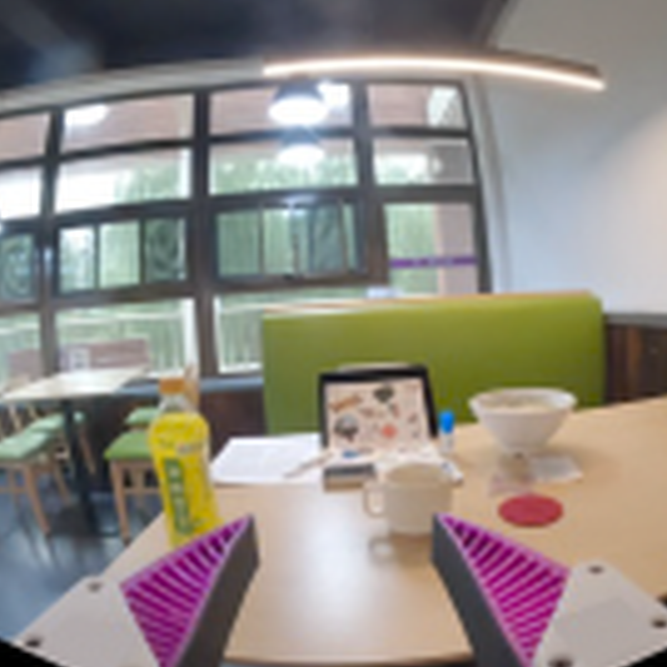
(1) distance camera the white bowl seen at (525, 420)
(a) 38cm
(b) 68cm
Solution: b
(2) Quick one: how much further out is pixel (22, 435) than the light wooden table seen at (659, 485)?
(a) 87cm
(b) 46cm
(c) 24cm
(d) 165cm
Solution: d
(3) Of the two, the long white ceiling lamp seen at (435, 67) and pixel (67, 430), which is closest to the camera?
(a) pixel (67, 430)
(b) the long white ceiling lamp seen at (435, 67)
Solution: b
(4) The green upholstered bench seen at (435, 340) nearer to the lens than pixel (569, 226)?
(a) Yes
(b) No
Solution: a
(5) How much deeper does pixel (87, 166) sit in the image than pixel (614, 291)?
(a) 87cm
(b) 123cm
Solution: b
